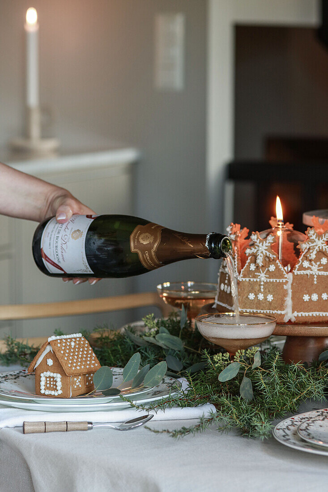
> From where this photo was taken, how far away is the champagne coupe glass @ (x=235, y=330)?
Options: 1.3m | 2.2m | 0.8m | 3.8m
1.3m
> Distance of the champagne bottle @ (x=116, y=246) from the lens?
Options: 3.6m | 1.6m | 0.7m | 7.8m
1.6m
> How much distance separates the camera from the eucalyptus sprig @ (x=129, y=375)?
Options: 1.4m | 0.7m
1.4m
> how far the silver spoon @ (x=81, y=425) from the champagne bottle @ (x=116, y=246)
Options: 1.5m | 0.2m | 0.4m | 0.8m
0.4m
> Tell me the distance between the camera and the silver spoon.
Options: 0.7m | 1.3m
1.3m
